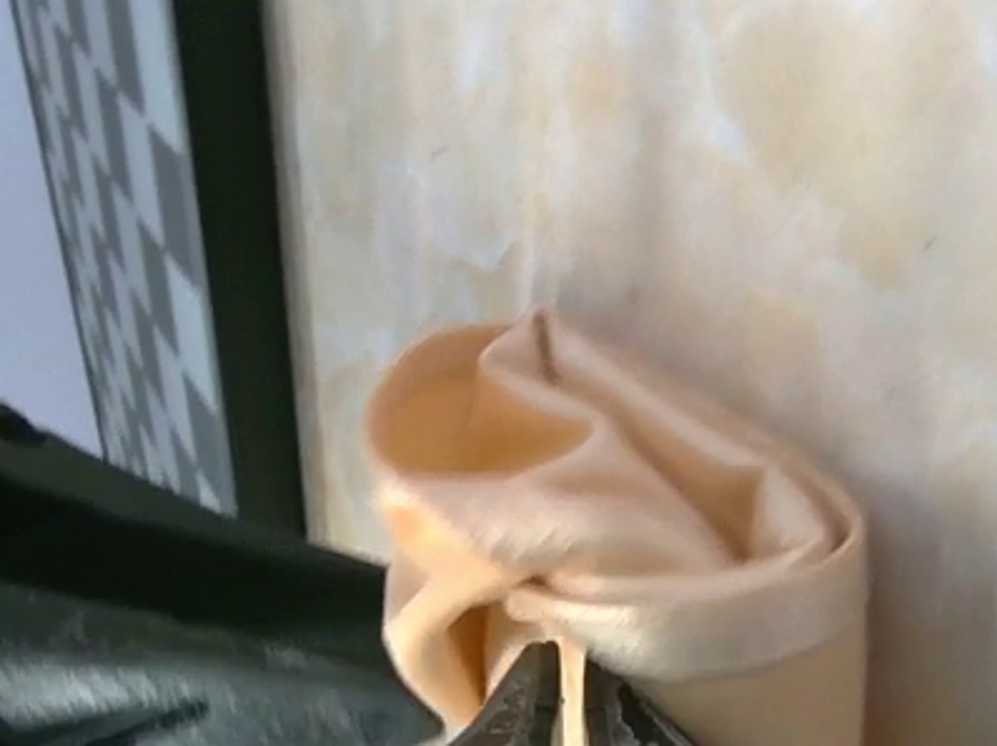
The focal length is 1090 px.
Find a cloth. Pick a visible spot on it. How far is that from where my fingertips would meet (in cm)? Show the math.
Where the fingertips would meet: at (573, 662), depth ≈ 14.9 cm
Cloth: at (619, 529), depth ≈ 12.0 cm
Forward = object depth - fingertip depth = 12.0 - 14.9 = -2.9 cm
Right of the fingertips ≈ 0.6 cm
Down from the fingertips ≈ -1.9 cm
Straight-line distance = √(forward² + right² + down²) = √((-2.9)² + 0.6² + (-1.9)²) = 3.5 cm
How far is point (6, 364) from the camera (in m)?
0.625
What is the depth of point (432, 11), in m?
0.173
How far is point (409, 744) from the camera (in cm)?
16.6
